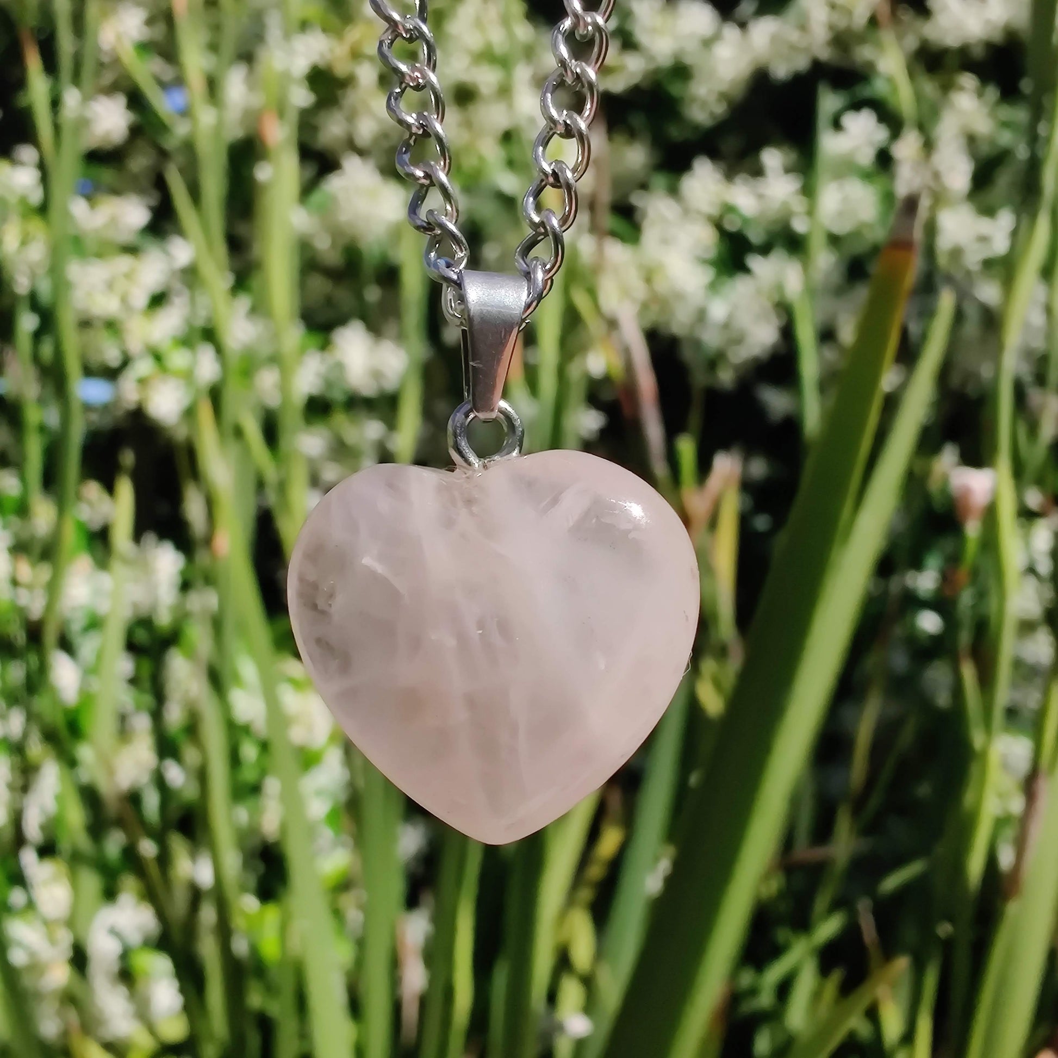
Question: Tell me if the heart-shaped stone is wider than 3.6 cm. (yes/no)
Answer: no

